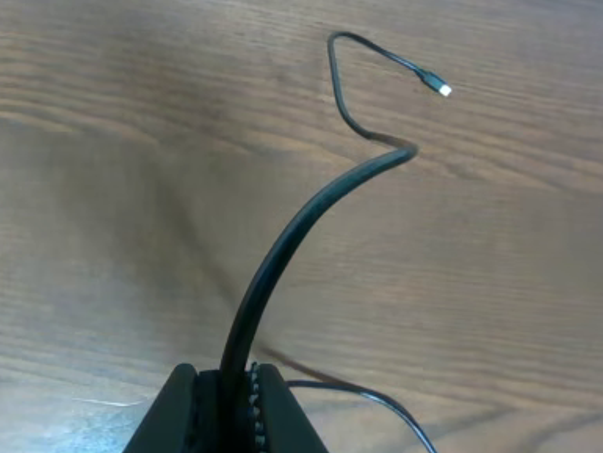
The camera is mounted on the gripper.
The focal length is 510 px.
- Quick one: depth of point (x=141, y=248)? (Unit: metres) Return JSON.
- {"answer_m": 0.359}
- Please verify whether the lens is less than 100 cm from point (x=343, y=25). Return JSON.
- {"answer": true}
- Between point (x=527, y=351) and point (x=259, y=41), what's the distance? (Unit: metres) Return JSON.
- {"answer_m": 0.330}
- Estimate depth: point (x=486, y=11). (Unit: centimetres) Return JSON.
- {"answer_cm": 50.7}
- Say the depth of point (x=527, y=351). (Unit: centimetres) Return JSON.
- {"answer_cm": 42.6}
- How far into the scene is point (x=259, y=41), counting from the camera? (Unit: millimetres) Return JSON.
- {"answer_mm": 430}
